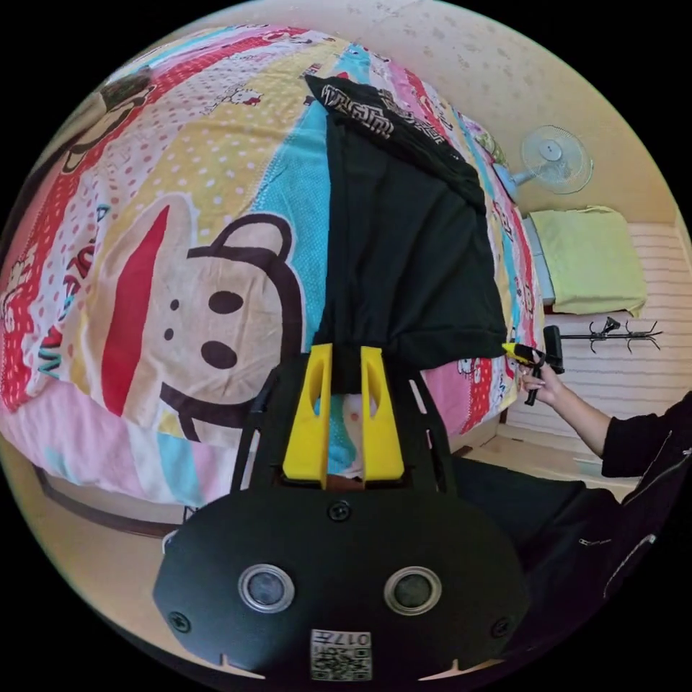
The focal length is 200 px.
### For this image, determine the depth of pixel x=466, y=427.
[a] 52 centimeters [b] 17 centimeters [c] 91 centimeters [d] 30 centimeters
d

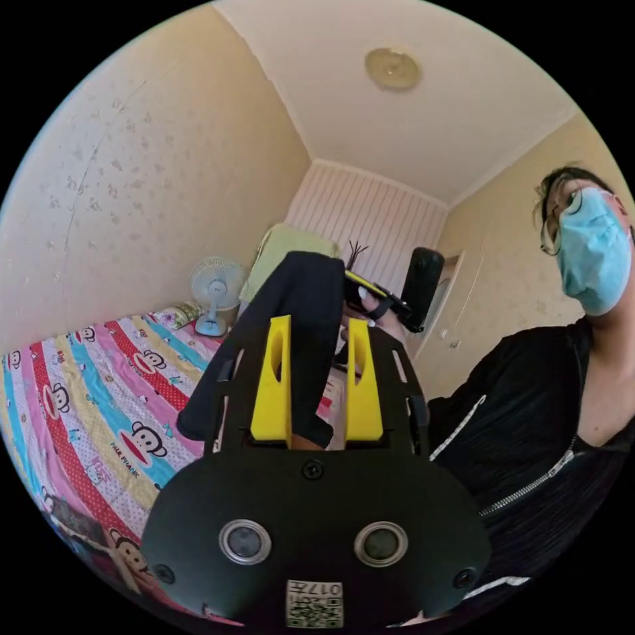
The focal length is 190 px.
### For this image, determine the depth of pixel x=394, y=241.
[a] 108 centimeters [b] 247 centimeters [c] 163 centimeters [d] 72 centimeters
b

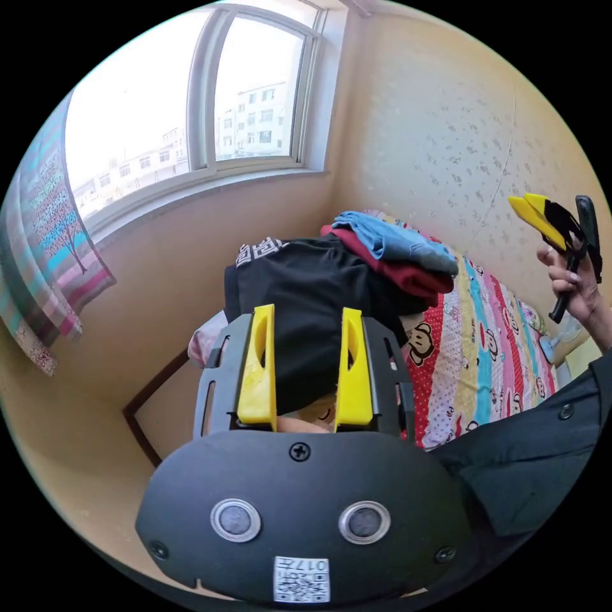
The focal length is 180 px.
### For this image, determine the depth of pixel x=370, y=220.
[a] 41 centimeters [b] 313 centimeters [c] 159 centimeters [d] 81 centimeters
a

